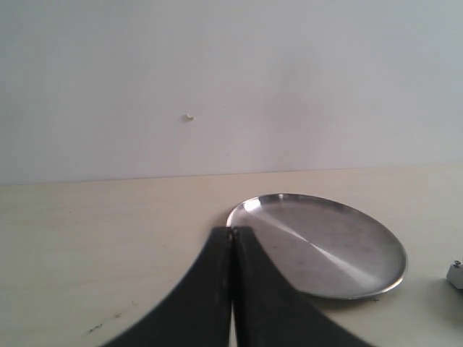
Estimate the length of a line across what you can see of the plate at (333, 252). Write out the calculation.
Actual size ≈ 25.6 cm
Opposite edges: (228, 216), (404, 275)
Size in the image = √((404 − 228)² + (275 − 216)²) = 186 px
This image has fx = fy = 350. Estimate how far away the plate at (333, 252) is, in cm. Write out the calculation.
Depth = focal length × actual size ÷ size in the image = 350 × 25.6 ÷ 186 = 48.2 cm
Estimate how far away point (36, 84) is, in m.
0.60
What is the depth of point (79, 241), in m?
0.50
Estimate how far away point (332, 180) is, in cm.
79.0
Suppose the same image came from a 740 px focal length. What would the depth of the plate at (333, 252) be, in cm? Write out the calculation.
Depth = focal length × actual size ÷ size in the image = 740 × 25.6 ÷ 186 = 101.8 cm
